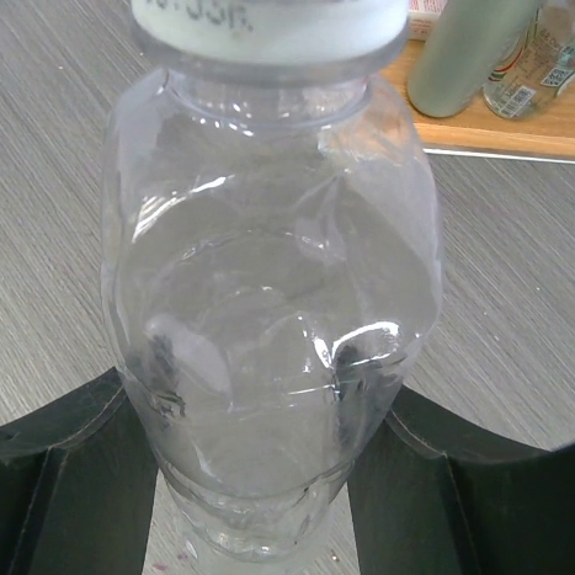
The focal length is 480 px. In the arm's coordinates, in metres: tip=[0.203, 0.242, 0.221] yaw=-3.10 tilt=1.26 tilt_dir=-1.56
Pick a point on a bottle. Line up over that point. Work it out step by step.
Bottle: at (570, 31)
Spot straight below the gripper: (225, 428)
Error right in the picture ≈ 0.248 m
Error up in the picture ≈ 0.284 m
Picture right, in the arm's axes = (cos(yaw), sin(yaw)) = (cos(-3.10), sin(-3.10)) = (-0.999, -0.042)
Picture up, in the arm's axes = (-sin(yaw), cos(yaw)) = (0.042, -0.999)
Move = error right · picture right + error up · picture up = 0.248 · (-0.999, -0.042) + 0.284 · (0.042, -0.999) = (-0.236, -0.294) m
Goal = tip + move = (0.203, 0.242) + (-0.236, -0.294) = (-0.033, -0.052) m
Length of the move = √((-0.236)² + (-0.294)²) = 0.377 m
Lined up already (within 0.02 m)? 0.377 ≥ 0.02, so no
